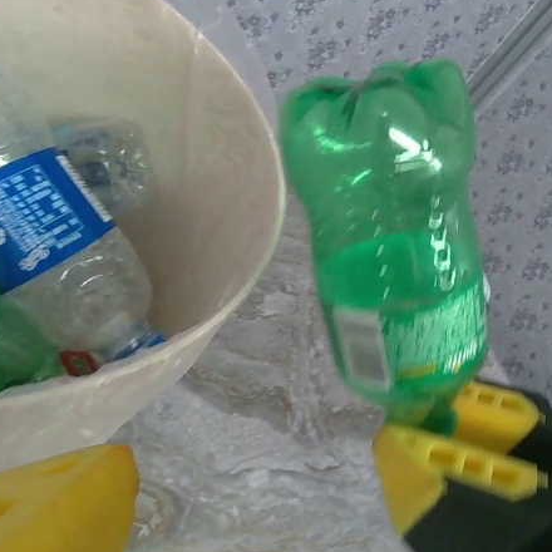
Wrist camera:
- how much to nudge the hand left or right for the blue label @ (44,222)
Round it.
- 13 cm to the left
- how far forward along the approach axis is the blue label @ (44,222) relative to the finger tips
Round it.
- 12 cm
